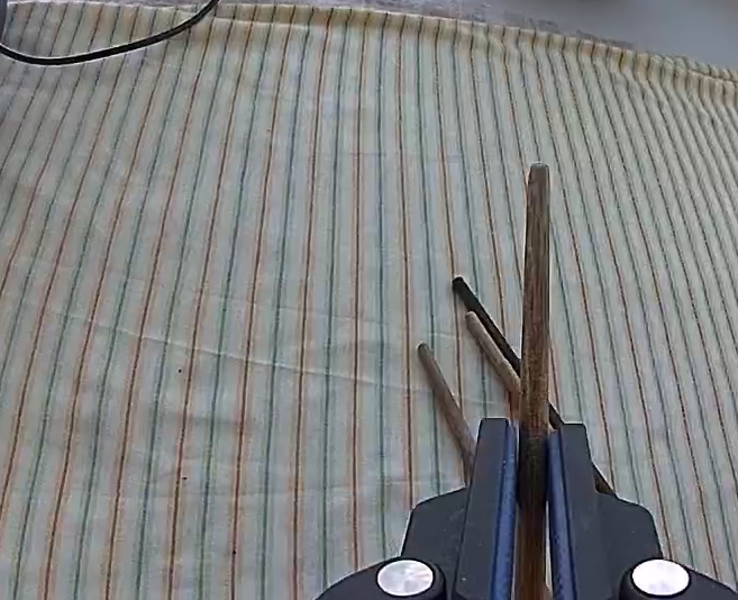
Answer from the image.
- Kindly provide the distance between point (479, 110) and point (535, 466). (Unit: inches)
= 9.4
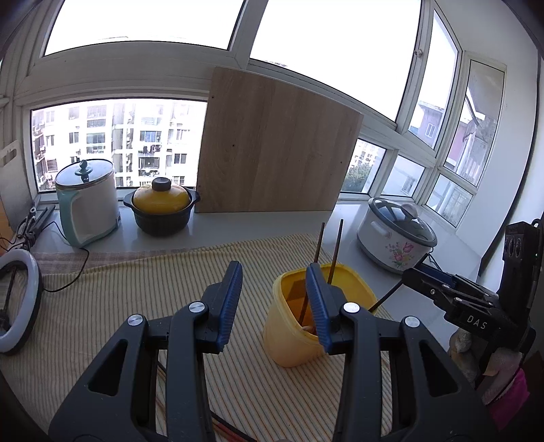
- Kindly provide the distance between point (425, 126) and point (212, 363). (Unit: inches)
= 63.8
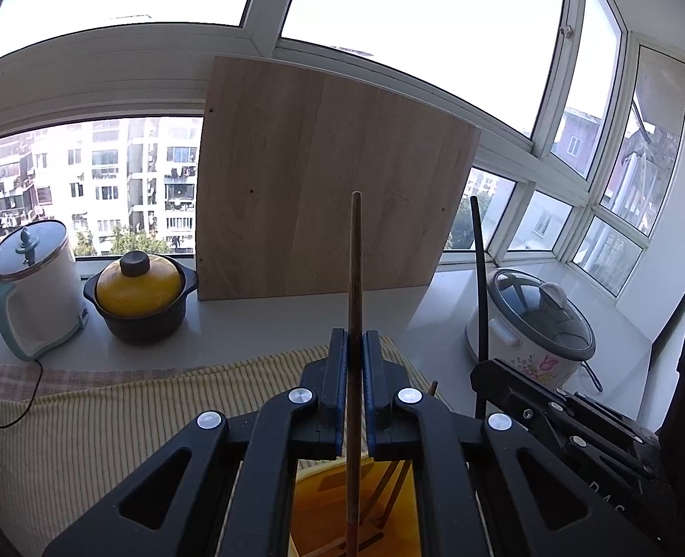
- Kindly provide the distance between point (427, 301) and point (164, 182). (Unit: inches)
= 24.5
